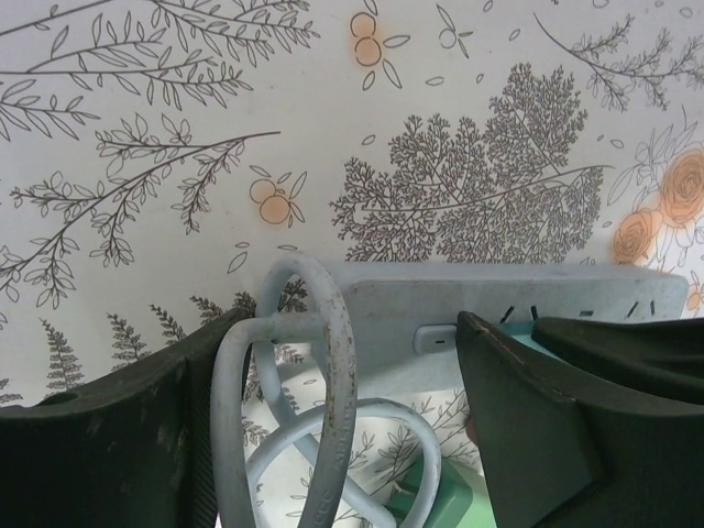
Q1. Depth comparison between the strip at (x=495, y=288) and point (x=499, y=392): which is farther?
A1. The strip at (x=495, y=288)

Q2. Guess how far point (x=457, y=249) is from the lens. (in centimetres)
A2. 17.8cm

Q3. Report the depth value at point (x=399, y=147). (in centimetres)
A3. 15.8cm

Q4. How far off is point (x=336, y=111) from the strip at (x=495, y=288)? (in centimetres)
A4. 8.3cm

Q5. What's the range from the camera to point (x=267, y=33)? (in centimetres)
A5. 13.2cm

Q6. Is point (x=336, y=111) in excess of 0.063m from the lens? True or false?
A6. True

